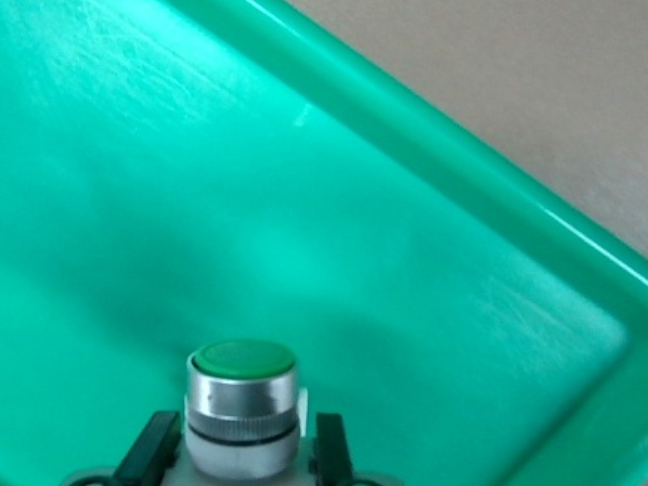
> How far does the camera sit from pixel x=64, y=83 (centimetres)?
That's 20.3 centimetres.
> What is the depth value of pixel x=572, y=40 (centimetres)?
19.9 centimetres.
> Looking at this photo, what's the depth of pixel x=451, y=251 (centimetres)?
Estimated at 21.7 centimetres.
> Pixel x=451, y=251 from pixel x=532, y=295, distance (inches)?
It's about 1.4 inches.
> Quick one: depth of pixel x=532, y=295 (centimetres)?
Approximately 22.1 centimetres.
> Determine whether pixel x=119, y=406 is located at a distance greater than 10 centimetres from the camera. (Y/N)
Y
